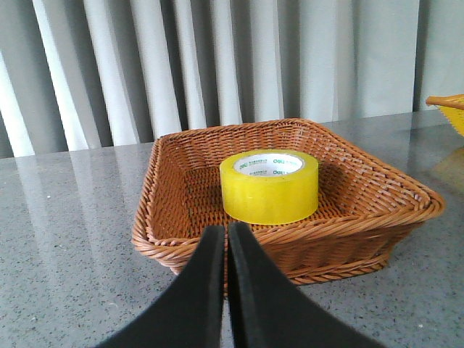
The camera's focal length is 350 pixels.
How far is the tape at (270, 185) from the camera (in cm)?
37.9
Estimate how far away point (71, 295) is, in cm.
30.9
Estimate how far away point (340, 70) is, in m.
0.766
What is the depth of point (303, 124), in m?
0.554
